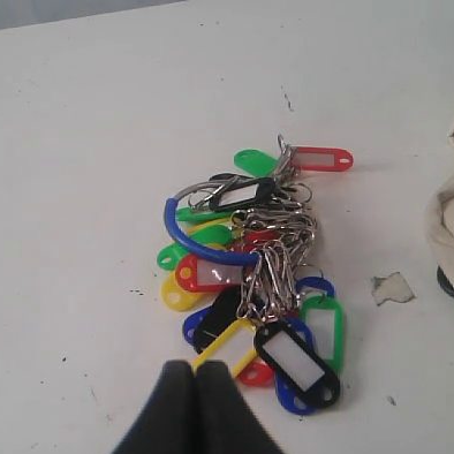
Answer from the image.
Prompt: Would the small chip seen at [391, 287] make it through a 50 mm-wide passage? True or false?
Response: True.

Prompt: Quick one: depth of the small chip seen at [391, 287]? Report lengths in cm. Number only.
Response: 30.9

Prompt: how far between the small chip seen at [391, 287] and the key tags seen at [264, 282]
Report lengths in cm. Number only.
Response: 7.0

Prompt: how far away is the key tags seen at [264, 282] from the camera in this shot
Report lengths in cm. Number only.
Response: 30.0

